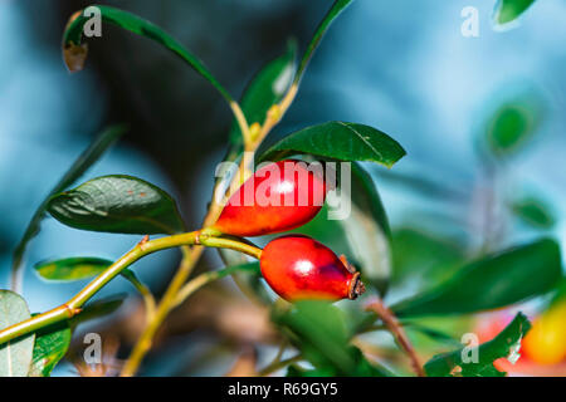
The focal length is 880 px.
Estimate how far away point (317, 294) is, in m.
0.13
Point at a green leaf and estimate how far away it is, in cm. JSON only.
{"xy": [136, 29], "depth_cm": 15.2}
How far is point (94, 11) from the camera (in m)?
0.15
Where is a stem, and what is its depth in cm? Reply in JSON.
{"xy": [204, 282], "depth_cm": 16.9}
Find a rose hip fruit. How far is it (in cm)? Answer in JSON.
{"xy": [273, 200], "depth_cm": 12.8}
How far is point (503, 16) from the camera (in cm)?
14.2
